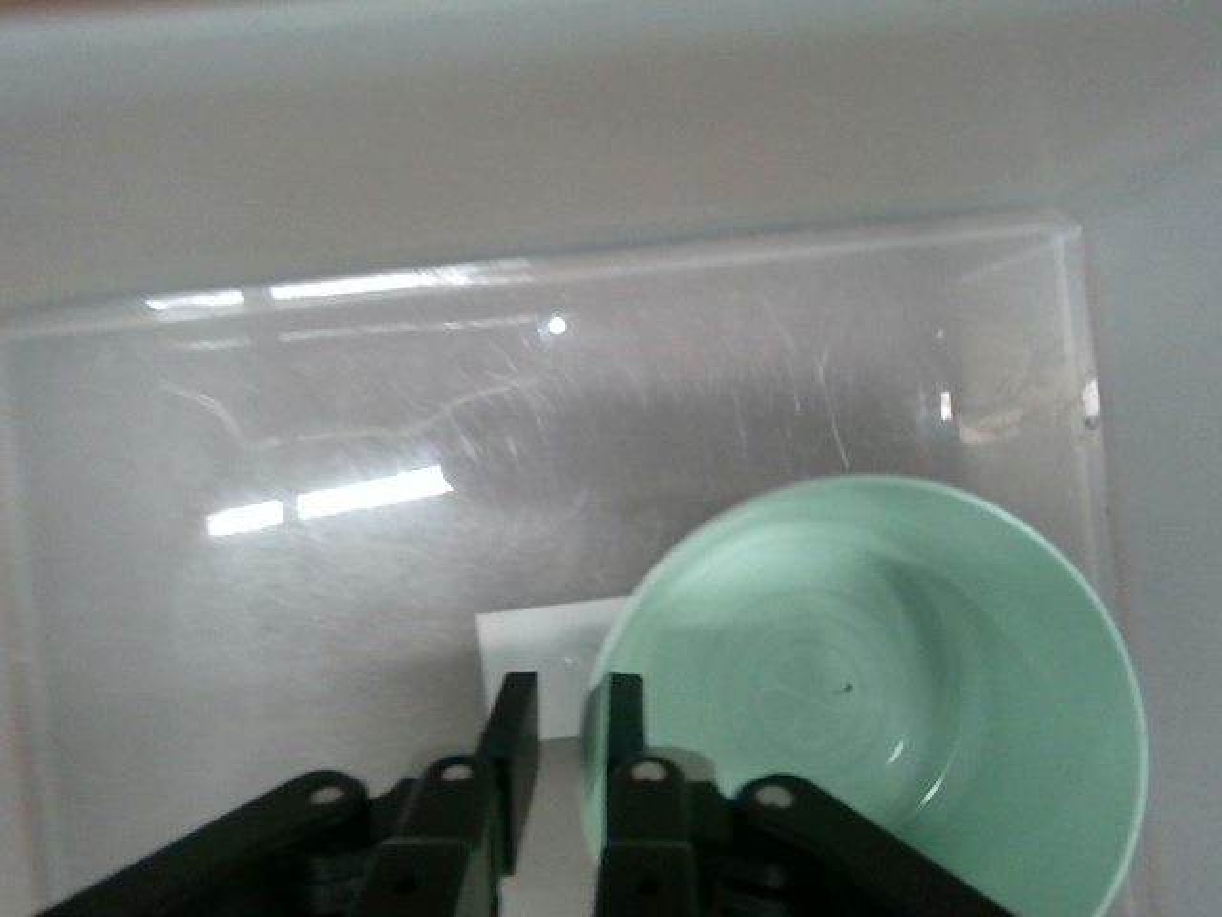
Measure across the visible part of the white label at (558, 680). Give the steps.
Real size ≈ 3.5 cm
Endpoints: (550, 607), (565, 738)
Size in pixels = √((565 - 550)² + (738 - 607)²) = 132 px
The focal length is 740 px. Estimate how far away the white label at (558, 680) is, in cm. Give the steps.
Distance = focal length × real size / size in pixels = 740 × 3.5 / 132 = 19.6 cm
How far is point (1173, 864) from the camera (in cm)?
20.1
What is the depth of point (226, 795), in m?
0.194
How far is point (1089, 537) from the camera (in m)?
0.203
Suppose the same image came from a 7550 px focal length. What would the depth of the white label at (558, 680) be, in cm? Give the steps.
Distance = focal length × real size / size in pixels = 7550 × 3.5 / 132 = 200.2 cm
